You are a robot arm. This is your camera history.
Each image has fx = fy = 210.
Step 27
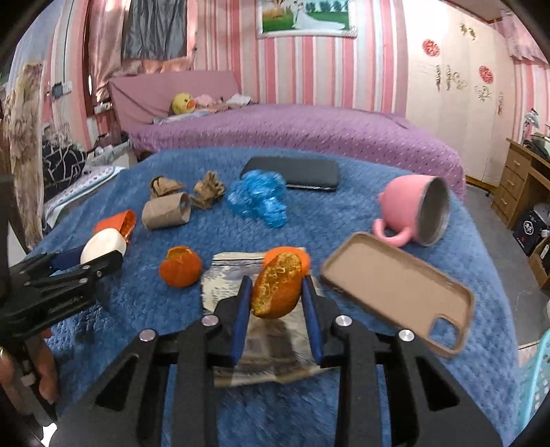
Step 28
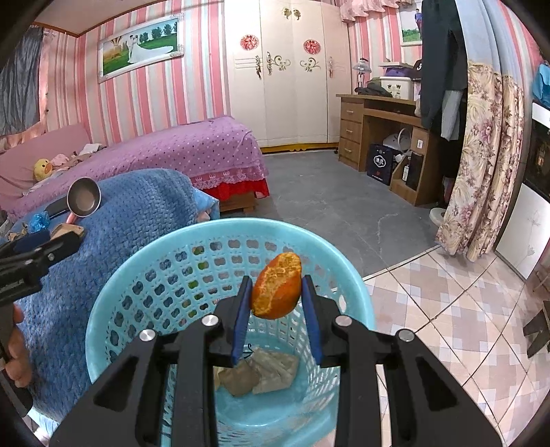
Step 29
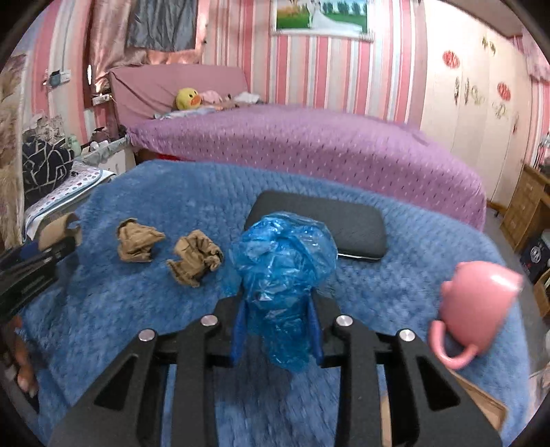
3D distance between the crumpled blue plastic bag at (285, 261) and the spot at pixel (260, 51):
3168 millimetres
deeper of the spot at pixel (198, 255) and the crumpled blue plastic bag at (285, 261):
the spot at pixel (198, 255)
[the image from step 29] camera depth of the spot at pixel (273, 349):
99 millimetres
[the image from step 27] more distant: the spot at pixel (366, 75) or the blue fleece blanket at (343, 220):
the spot at pixel (366, 75)
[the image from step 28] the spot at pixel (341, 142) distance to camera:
2055 millimetres
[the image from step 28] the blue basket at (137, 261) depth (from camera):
198 millimetres
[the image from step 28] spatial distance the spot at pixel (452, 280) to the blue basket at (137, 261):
1120 millimetres
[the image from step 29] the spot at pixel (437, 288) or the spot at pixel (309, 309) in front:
the spot at pixel (309, 309)
